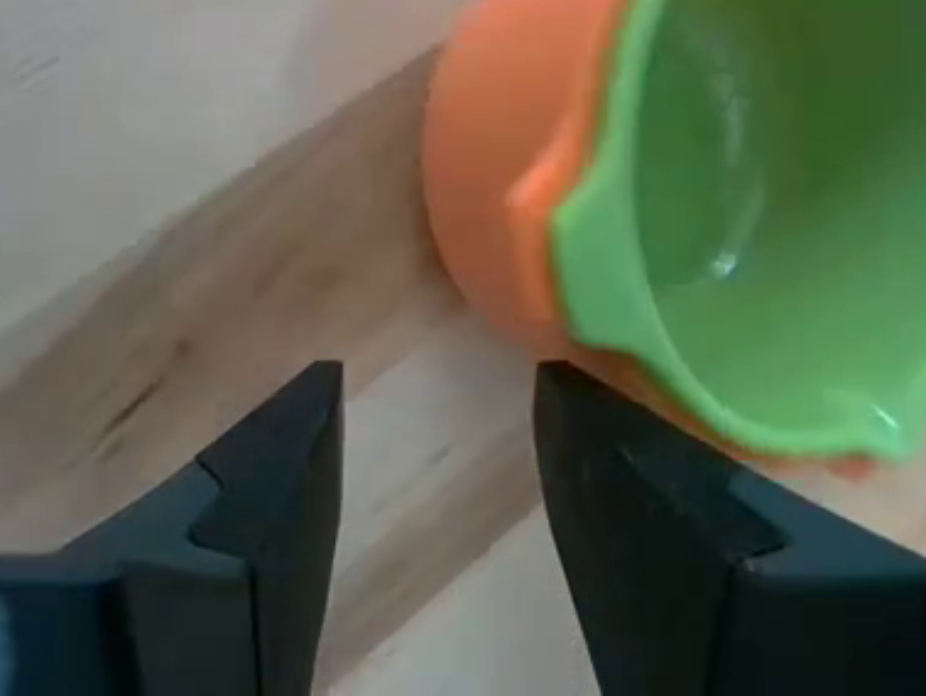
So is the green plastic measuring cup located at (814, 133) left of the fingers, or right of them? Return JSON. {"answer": "right"}
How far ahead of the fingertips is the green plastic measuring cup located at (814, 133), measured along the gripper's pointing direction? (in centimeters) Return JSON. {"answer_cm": 3.9}
